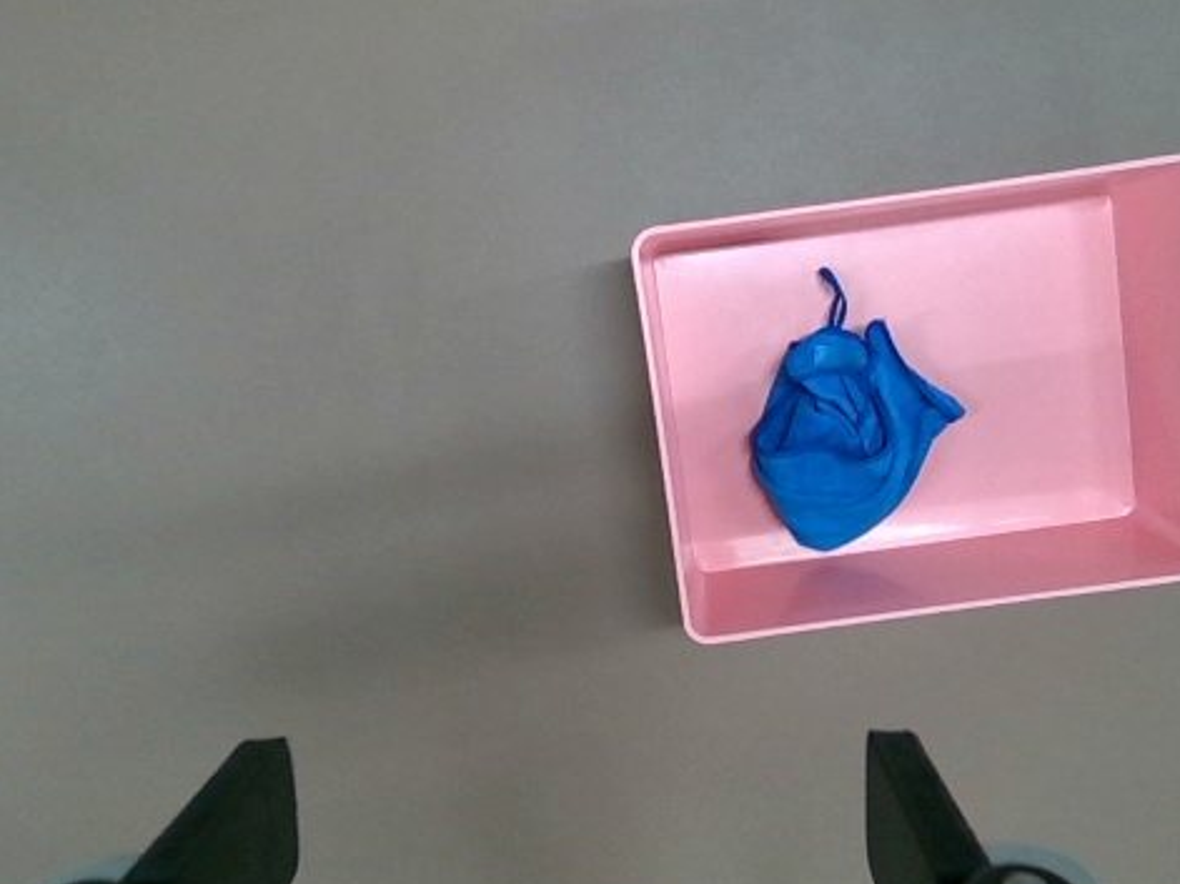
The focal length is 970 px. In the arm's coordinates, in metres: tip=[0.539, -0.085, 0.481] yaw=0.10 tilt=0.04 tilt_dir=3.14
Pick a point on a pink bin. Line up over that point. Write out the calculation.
Pink bin: pixel (915, 602)
Where the gripper would land: (647, 408)
Offset right in the picture ≈ 0.159 m
Offset up in the picture ≈ -0.106 m
Picture right, in the arm's axes = (cos(yaw), sin(yaw)) = (cos(0.10), sin(0.10)) = (0.995, 0.100)
Picture up, in the arm's axes = (-sin(yaw), cos(yaw)) = (-0.100, 0.995)
Move = offset right × picture right + offset up × picture up = 0.159 × (0.995, 0.100) + (-0.106) × (-0.100, 0.995) = (0.169, -0.090) m
New position = tip + move = (0.539, -0.085) + (0.169, -0.090) = (0.708, -0.175) m
Length of the move = √(0.169² + (-0.090)²) = 0.191 m
Already lined up (within 0.02 m)? 0.191 ≥ 0.02, so no
